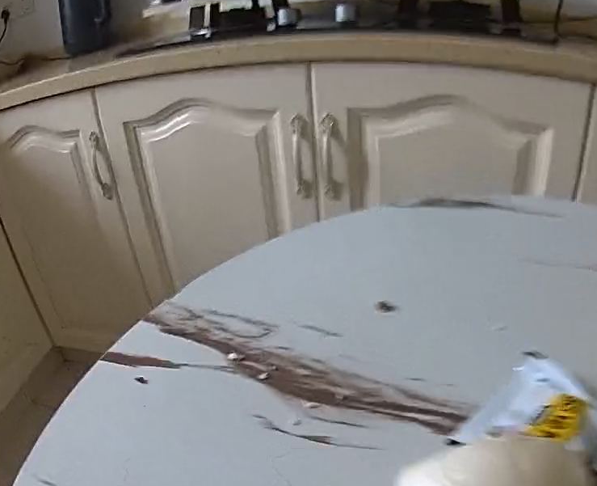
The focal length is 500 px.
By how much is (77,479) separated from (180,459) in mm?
56

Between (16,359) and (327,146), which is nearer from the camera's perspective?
(327,146)

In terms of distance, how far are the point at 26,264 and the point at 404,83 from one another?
3.374ft

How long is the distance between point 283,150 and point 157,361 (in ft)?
2.026

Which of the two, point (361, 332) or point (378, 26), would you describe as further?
point (378, 26)

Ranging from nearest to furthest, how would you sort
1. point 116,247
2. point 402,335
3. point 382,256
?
1. point 402,335
2. point 382,256
3. point 116,247

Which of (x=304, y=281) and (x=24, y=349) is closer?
(x=304, y=281)

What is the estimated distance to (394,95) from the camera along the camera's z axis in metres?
0.755

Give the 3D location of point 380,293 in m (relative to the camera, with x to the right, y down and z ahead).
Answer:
(0.053, 0.032, 0.325)

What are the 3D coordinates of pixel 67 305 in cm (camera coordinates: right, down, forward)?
(-61.8, 13.8, 127.0)

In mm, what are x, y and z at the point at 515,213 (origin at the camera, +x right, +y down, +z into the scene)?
(178, -30, 403)

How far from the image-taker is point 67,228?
3.654 ft

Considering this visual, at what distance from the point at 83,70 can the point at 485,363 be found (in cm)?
90.8

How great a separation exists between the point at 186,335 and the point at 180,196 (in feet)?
2.298

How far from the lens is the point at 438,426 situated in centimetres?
22.8

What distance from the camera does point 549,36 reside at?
82.5cm

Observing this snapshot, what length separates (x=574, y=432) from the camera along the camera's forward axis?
0.189 meters

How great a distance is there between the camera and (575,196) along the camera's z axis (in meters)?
0.734

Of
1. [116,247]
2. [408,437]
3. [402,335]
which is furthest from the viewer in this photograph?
[116,247]

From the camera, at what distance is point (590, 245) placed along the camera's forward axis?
35.8 cm

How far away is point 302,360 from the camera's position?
28.0 cm

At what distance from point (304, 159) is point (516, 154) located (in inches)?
13.44

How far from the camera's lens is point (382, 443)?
0.223 meters
